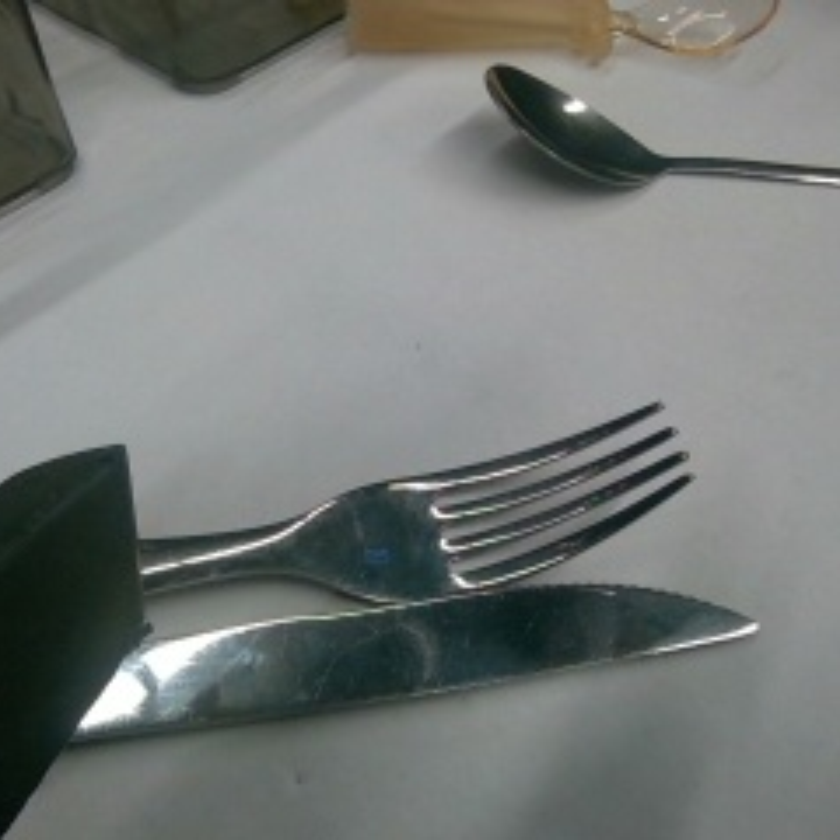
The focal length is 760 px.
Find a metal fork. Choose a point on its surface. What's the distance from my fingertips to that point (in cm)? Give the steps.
Where the fingertips would meet: pixel (502, 470), depth ≈ 11.4 cm
Metal fork: pixel (428, 533), depth ≈ 13.5 cm
Forward = object depth - fingertip depth = 13.5 - 11.4 = 2.1 cm
Right of the fingertips ≈ -1.1 cm
Down from the fingertips ≈ 1.3 cm
Straight-line distance = √(forward² + right² + down²) = √(2.1² + (-1.1)² + 1.3²) = 2.7 cm
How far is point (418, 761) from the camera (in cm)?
11.4
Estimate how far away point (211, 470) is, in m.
0.140
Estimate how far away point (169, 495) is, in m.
0.136
